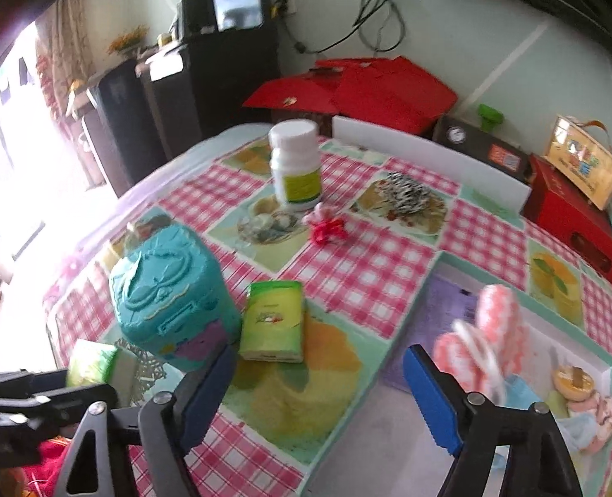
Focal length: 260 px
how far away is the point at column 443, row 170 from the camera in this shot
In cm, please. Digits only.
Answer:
38.9
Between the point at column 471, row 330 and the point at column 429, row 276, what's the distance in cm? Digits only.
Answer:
7.2
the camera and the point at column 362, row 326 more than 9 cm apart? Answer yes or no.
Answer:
yes
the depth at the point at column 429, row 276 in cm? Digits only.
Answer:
19.7
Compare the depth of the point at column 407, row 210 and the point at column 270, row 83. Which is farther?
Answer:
point at column 270, row 83
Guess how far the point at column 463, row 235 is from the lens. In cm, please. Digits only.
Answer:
26.7
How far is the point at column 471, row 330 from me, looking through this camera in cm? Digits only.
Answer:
13.1
